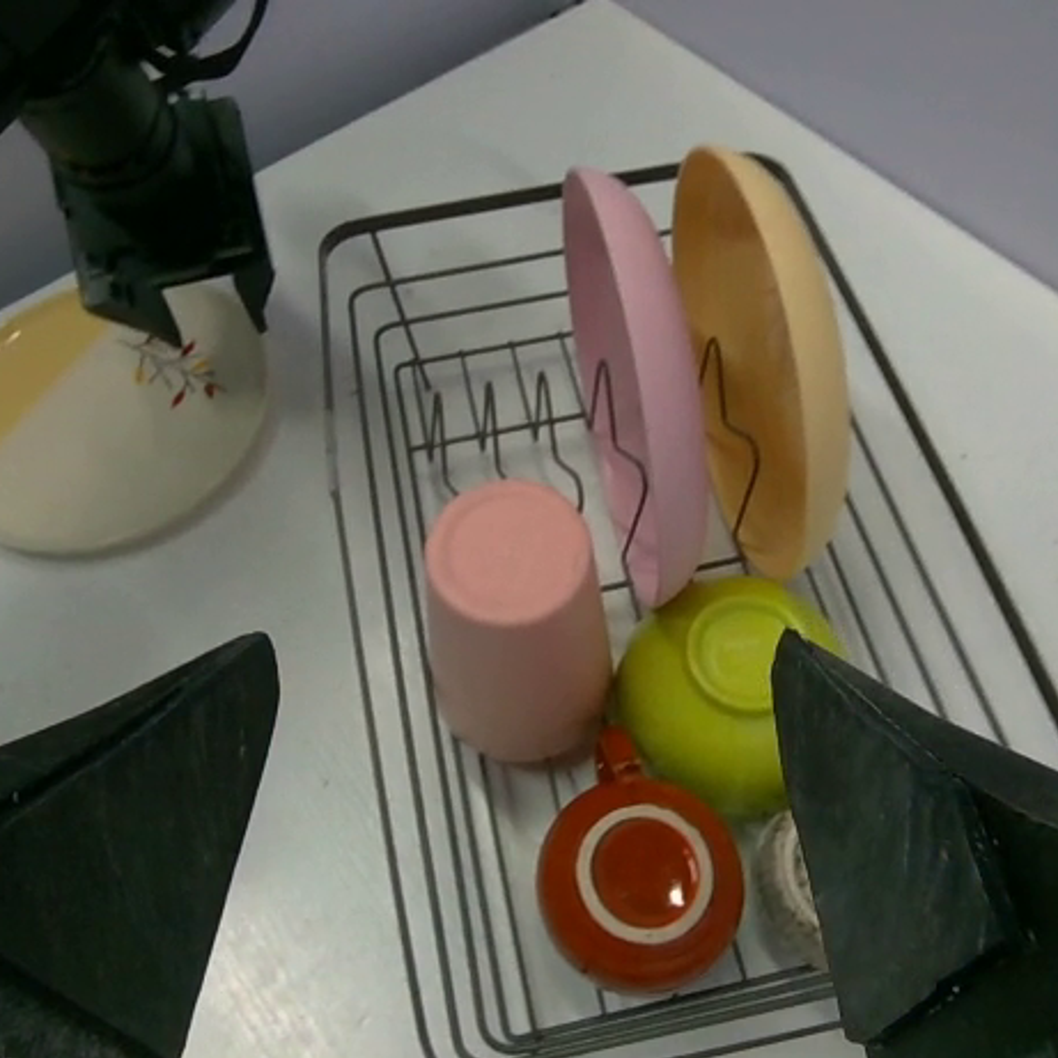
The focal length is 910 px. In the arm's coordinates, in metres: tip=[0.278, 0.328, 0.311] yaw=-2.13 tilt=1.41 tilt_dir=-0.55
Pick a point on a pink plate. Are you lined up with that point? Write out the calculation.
Pink plate: pixel (629, 320)
Going straight down, the gripper lands at: (570, 889)
Gap right in the picture ~ 0.027 m
Gap up in the picture ~ 0.169 m
Picture right, in the arm's axes = (cos(yaw), sin(yaw)) = (cos(-2.13), sin(-2.13)) = (-0.531, -0.848)
Picture up, in the arm's axes = (-sin(yaw), cos(yaw)) = (0.848, -0.531)
Move = gap right * picture right + gap up * picture up = 0.027 * (-0.531, -0.848) + 0.169 * (0.848, -0.531) = (0.129, -0.113) m
Target = tip + move = (0.278, 0.328) + (0.129, -0.113) = (0.407, 0.215) m
Distance to move = sqrt(0.129**2 + (-0.113)**2) = 0.171 m
Lined up (within 0.02 m)? 0.171 >= 0.02, so no
